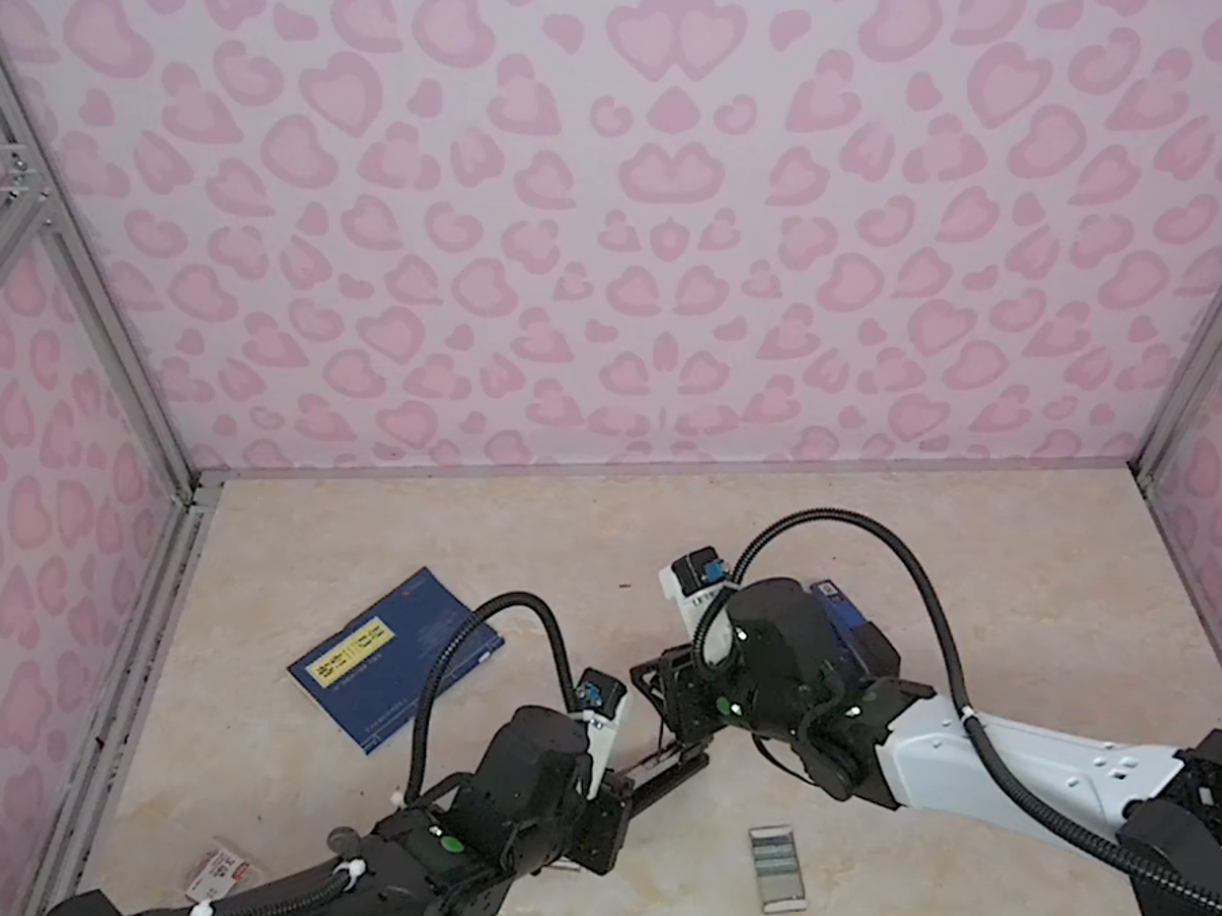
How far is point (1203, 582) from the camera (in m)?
1.19
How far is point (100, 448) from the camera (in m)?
1.10
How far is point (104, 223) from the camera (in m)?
1.00
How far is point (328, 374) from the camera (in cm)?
115.2
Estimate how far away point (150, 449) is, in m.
1.19
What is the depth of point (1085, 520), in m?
1.20
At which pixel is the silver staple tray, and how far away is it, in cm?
(776, 859), 91.5 cm
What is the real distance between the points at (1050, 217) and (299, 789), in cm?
93.0
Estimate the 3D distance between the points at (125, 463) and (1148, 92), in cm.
111.1
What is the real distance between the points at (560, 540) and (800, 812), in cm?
41.1
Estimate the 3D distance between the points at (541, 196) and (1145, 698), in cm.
79.4
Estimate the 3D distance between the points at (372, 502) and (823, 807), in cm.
62.6
